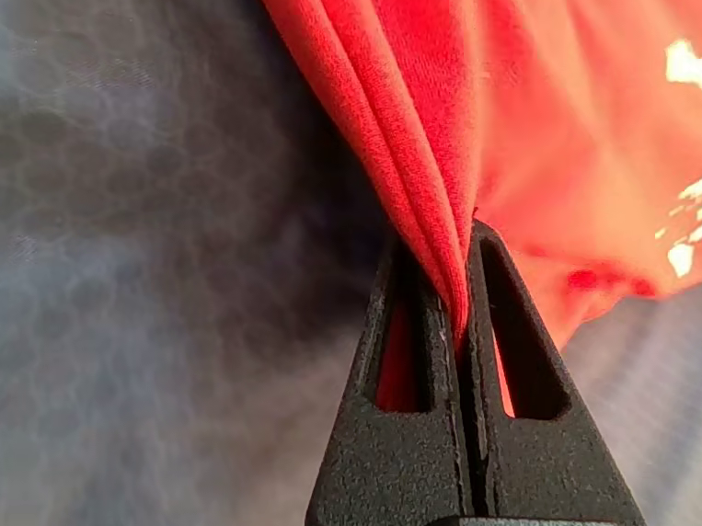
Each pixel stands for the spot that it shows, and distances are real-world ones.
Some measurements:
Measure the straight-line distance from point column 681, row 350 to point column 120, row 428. 8.6 inches
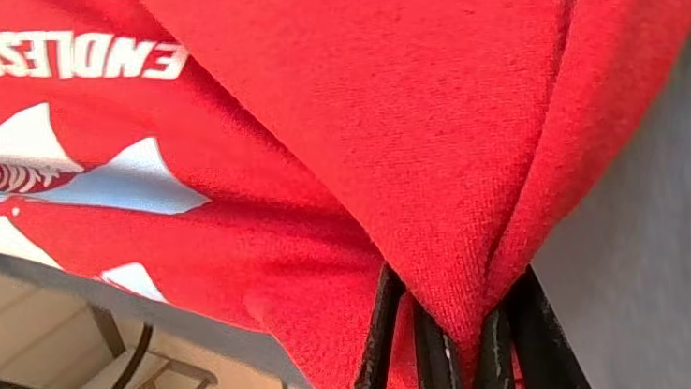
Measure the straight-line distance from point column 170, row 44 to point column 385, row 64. 2.3 inches
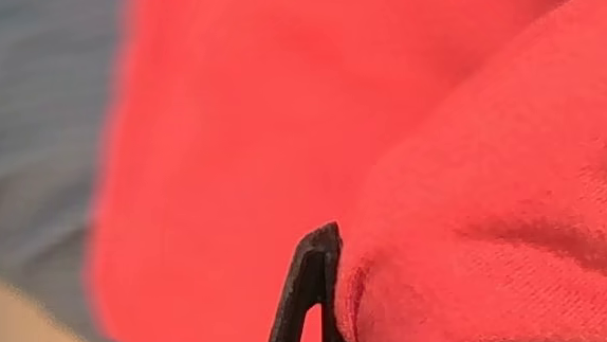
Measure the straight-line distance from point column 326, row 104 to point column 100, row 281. 5.0 inches
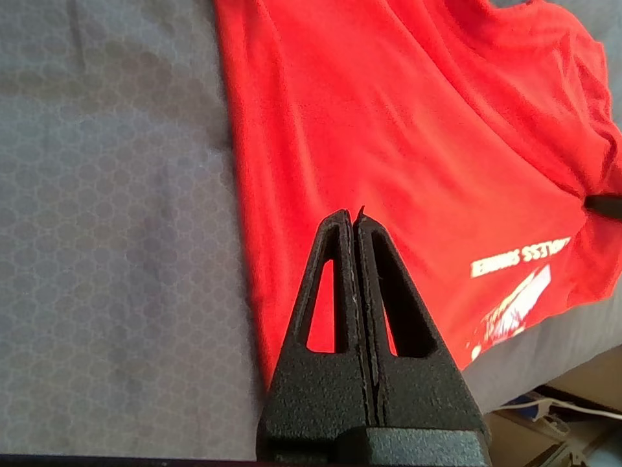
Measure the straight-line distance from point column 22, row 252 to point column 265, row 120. 4.2 inches
